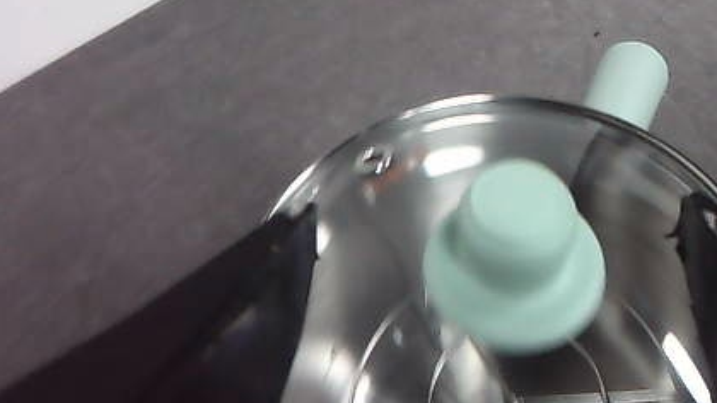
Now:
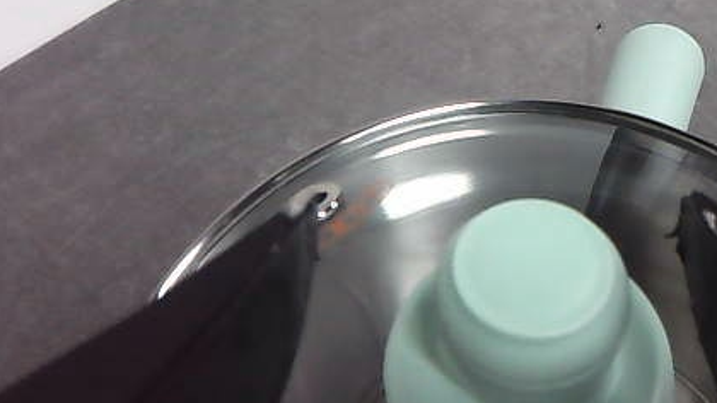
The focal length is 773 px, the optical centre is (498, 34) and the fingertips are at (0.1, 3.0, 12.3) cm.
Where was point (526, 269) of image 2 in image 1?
[514, 203]
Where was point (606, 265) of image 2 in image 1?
[563, 203]
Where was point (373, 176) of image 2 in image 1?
[413, 145]
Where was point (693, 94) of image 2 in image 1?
[656, 101]
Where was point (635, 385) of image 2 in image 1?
[577, 278]
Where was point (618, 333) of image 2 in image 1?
[567, 246]
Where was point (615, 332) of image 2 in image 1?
[565, 244]
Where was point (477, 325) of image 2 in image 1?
[483, 232]
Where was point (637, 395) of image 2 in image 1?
[577, 284]
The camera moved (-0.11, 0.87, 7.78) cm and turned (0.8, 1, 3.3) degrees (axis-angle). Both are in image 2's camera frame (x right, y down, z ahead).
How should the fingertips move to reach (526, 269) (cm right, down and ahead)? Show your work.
Same point in image 1: (514, 203)
Lens distortion: small
With the camera's turn undone = (514, 203) rotated by (-0.8, -1, -3.3) degrees = (511, 213)
Parallax in y = 213 − 269 = -56 px
Pixels from centre = 213 − 34 = 179 px
Depth = (focal length × move down − pixels from centre × move ahead) / parallax = (773 × 0.87 − 179 × 7.78) / (-56) = (672.51 − 1392.62) / (-56) = -720.11 / (-56) = 12.9 cm
Right of the camera = (x − centre x) × depth / focal length = (526 − 498) × 12.9 / 773 = 0.5 cm
Down from the camera = (y − centre y) × depth / focal length = (269 − 34) × 12.9 / 773 = 3.9 cm
From the fingertips = (right, down, depth) − fingertips = (0.5, 3.9, 12.9) − (0.1, 3.0, 12.3) = (0.4, 0.9, 0.6) cm
Between the fingers? maybe
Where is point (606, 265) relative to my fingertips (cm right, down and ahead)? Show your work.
Same point in image 1: (563, 203)
Lens distortion: small
With the camera's turn undone = (563, 203) rotated by (-0.8, -1, -3.3) degrees = (560, 210)
Parallax in y = 210 − 265 = -55 px
Pixels from centre = 210 − 34 = 176 px
Depth = (focal length × move down − pixels from centre × move ahead) / parallax = (773 × 0.87 − 176 × 7.78) / (-55) = (672.51 − 1369.28) / (-55) = -696.77 / (-55) = 12.7 cm
Right of the camera = (x − centre x) × depth / focal length = (606 − 498) × 12.7 / 773 = 1.8 cm
Down from the camera = (y − centre y) × depth / focal length = (265 − 34) × 12.7 / 773 = 3.8 cm
From the fingertips = (right, down, depth) − fingertips = (1.8, 3.8, 12.7) − (0.1, 3.0, 12.3) = (1.7, 0.8, 0.4) cm
Between the fingers? yes
